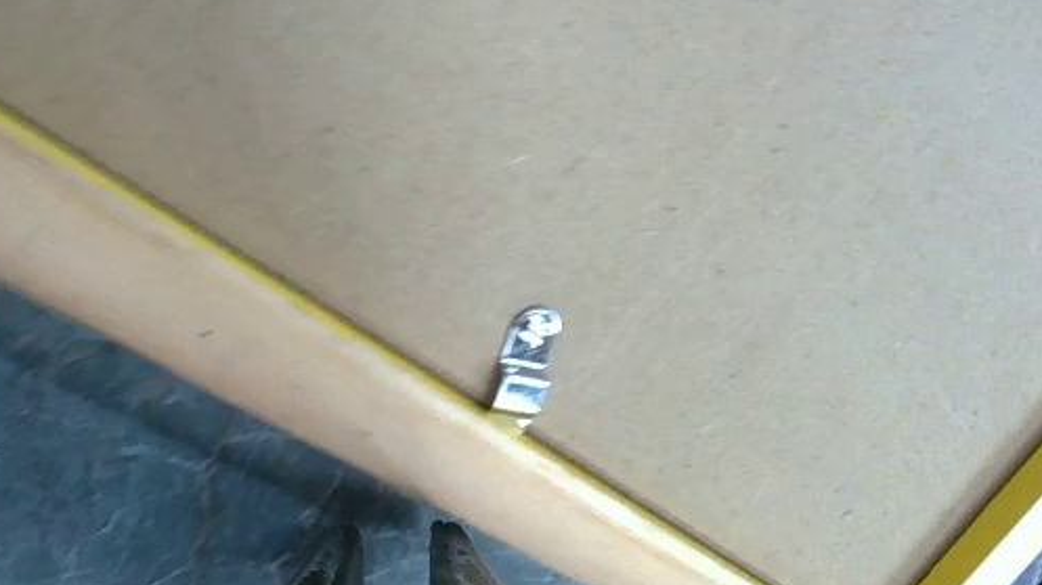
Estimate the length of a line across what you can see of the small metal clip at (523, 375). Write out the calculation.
Actual size ≈ 1.7 cm
Endpoints: (515, 421), (536, 307)
Size in pixels = √((536 - 515)² + (421 - 307)²) = 116 px
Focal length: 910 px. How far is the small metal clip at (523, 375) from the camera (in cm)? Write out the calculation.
Depth = focal length · actual size / size in pixels = 910 · 1.7 / 116 = 13.3 cm
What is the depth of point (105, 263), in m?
0.104
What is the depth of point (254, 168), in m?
0.110
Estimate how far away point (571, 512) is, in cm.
14.4
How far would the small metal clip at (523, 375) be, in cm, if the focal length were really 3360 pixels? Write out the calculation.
Depth = focal length · actual size / size in pixels = 3360 · 1.7 / 116 = 49.2 cm
